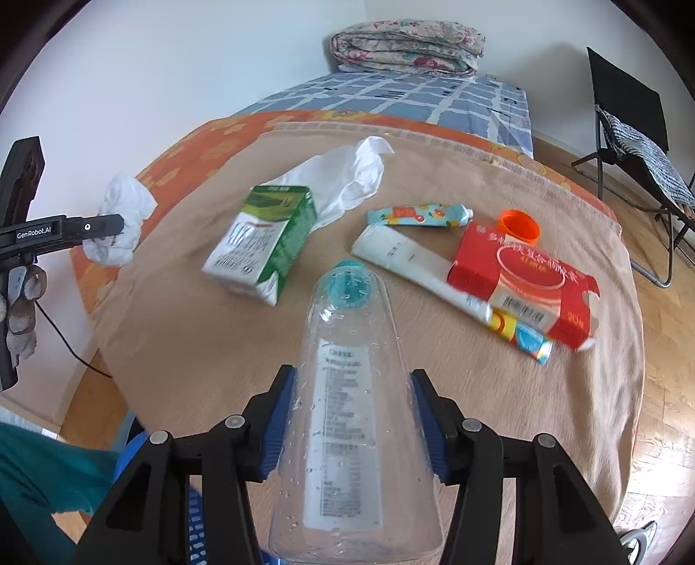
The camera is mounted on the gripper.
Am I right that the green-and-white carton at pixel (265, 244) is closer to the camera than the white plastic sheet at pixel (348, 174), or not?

yes

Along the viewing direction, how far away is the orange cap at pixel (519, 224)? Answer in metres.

0.23 m

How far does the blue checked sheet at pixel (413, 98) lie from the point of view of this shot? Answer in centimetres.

62 cm

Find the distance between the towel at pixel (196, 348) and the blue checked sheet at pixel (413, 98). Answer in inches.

33 in

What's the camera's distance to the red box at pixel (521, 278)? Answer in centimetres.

18 cm

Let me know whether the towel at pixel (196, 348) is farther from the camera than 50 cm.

no

